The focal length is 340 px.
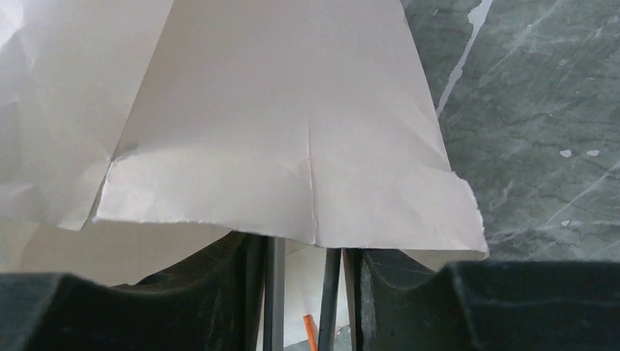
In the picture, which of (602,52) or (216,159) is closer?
(216,159)

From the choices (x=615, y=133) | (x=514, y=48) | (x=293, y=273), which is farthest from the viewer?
(x=293, y=273)

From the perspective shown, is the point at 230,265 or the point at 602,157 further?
the point at 602,157

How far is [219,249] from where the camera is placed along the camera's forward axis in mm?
99

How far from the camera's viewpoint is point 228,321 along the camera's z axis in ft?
0.27

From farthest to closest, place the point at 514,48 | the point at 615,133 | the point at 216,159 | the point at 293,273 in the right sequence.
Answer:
the point at 293,273
the point at 514,48
the point at 615,133
the point at 216,159

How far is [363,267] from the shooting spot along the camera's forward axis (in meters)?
0.09

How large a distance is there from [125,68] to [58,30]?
1.9 centimetres

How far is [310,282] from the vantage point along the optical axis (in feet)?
0.70

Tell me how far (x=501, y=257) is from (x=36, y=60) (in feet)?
0.70

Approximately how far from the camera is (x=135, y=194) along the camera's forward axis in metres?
0.08

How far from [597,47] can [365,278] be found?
0.565ft

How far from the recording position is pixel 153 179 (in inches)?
3.28

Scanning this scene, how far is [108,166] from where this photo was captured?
86 millimetres

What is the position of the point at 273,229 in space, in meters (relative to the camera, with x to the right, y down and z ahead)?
(-0.008, 0.013, 0.080)

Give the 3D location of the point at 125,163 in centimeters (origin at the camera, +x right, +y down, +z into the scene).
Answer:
(-4.6, -0.3, 8.5)

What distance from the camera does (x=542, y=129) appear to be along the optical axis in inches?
6.77

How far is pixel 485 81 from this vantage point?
189mm

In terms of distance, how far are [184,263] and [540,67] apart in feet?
0.63

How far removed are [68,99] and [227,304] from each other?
0.07 metres

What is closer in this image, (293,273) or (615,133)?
(615,133)

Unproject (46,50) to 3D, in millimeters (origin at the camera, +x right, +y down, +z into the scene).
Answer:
(-68, -32, 88)

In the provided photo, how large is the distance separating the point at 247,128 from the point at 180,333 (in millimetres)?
52
